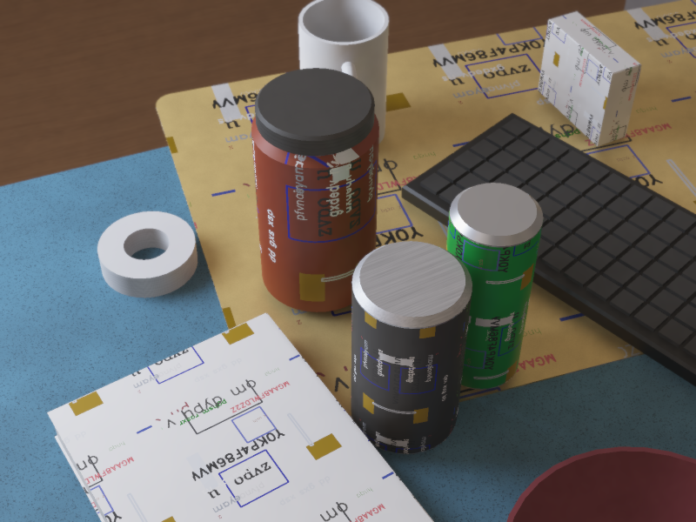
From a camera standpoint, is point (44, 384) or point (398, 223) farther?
point (398, 223)

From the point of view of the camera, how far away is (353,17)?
2.801 ft

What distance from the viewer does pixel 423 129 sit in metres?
0.895

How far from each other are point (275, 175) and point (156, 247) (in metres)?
0.165

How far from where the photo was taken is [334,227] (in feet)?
2.268

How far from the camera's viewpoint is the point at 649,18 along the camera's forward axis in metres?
1.012

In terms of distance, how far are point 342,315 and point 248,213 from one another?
0.407 feet

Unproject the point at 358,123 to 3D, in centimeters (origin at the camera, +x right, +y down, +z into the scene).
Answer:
(0.6, -8.2, 65.4)

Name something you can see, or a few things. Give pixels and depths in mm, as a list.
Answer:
- jar [315, 184]: 664 mm

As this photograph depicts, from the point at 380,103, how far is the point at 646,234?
0.735 feet

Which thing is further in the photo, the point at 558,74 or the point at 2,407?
the point at 558,74

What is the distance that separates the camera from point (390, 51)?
2.553 metres

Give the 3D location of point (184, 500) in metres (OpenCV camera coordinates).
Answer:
(-0.091, 0.134, 0.616)

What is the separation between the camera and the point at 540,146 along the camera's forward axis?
0.857 m

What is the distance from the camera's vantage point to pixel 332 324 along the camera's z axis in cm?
74.4

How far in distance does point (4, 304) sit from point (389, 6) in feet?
6.777

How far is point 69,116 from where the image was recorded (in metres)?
2.377

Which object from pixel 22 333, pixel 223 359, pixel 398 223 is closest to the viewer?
pixel 223 359
